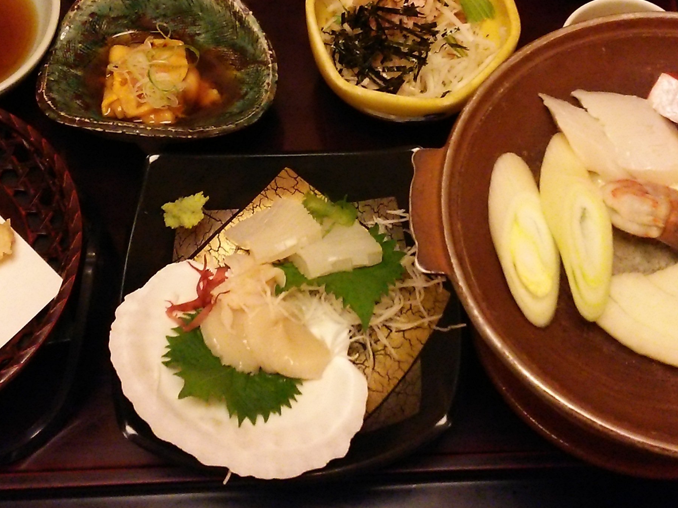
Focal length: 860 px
Input: Tell me if the gold patterned plate at pixel <240, 194> would slide into a 17in opening without touching the sides.
Output: Yes.
Input: How far does the wooden tray at pixel <103, 193> lie from the point of view of this shot?
Output: Approx. 17.7in.
